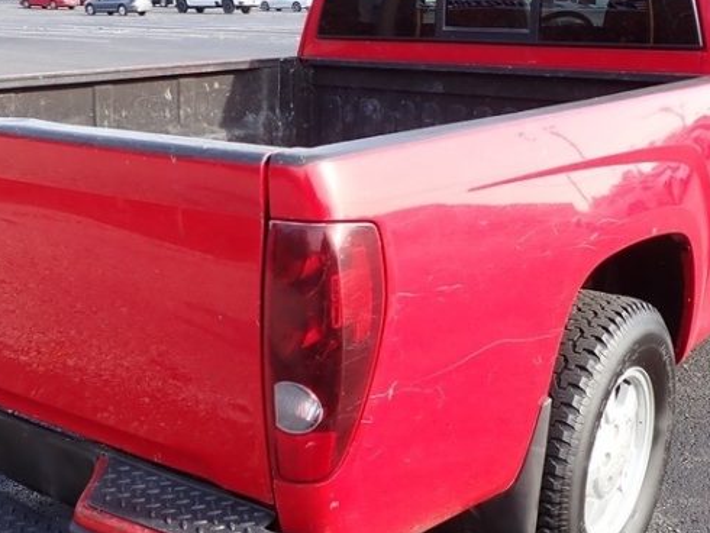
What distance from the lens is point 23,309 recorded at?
7.73ft

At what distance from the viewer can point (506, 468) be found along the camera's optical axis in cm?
247

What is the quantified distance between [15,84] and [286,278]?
2.22 m

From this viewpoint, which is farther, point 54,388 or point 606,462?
point 606,462

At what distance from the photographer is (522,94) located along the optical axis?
4.26m

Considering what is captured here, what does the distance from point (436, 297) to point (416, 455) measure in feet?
1.14

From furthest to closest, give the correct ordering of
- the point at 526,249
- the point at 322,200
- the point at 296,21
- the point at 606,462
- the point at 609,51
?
1. the point at 296,21
2. the point at 609,51
3. the point at 606,462
4. the point at 526,249
5. the point at 322,200

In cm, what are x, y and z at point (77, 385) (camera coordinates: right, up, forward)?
(-62, -27, 232)

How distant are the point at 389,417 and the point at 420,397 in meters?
0.10

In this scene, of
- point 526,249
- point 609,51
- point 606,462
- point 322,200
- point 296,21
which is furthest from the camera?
point 296,21

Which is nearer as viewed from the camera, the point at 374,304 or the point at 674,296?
the point at 374,304

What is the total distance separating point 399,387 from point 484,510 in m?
0.67

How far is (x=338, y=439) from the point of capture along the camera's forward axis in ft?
6.57

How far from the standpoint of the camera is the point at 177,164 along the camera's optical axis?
199 cm

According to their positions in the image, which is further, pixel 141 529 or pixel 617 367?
pixel 617 367

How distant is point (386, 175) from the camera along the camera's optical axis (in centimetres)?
199

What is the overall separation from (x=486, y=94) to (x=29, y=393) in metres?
2.54

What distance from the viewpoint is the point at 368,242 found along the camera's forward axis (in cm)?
194

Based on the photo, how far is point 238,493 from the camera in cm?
214

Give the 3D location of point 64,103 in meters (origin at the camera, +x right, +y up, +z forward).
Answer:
(-1.10, 0.61, 3.88)

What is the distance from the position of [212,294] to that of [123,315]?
10.6 inches

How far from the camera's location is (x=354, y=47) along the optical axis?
4.81 meters

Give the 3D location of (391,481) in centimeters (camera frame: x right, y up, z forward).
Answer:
(8, -45, 216)
